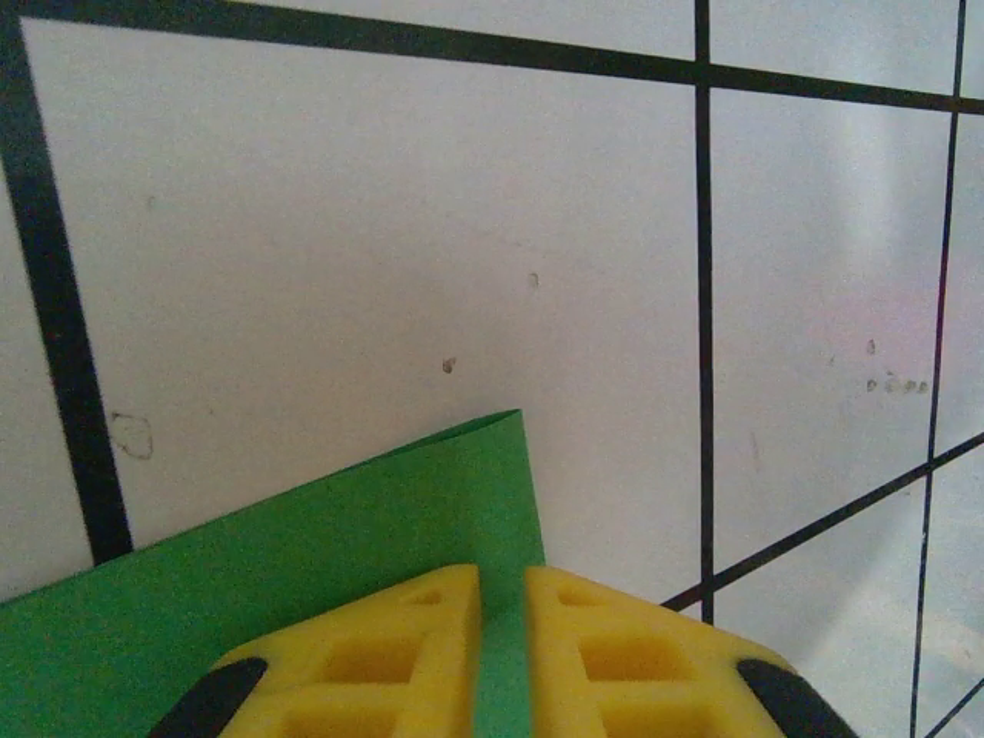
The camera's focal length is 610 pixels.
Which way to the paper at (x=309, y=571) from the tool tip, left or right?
left

